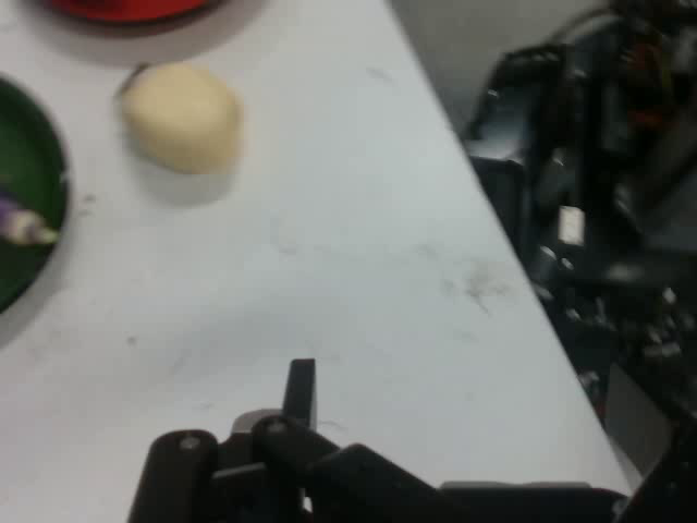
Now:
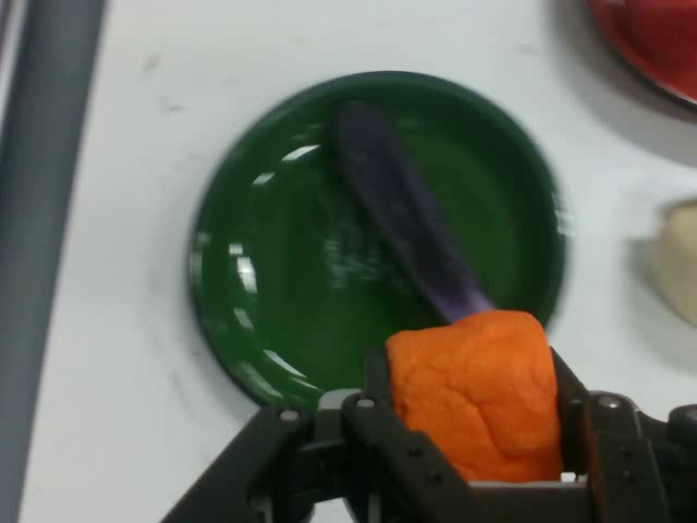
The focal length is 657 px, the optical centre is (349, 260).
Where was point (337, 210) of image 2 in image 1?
out of view
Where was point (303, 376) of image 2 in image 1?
out of view
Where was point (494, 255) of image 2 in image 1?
[28, 173]
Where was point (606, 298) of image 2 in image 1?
[120, 176]
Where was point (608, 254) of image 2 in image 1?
[114, 145]
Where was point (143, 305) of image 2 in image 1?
out of view
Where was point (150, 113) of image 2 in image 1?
out of view
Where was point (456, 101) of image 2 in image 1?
out of view
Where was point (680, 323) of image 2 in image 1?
[175, 174]
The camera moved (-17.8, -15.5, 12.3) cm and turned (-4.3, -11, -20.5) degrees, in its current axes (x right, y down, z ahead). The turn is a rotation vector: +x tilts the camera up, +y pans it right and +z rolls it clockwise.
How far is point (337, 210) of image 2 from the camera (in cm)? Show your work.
Same point in image 1: out of view, so can't triangulate
Depth by eye ~ 40.0 cm
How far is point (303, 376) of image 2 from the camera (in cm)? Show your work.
Same point in image 1: out of view, so can't triangulate
Depth by eye ~ 37.7 cm
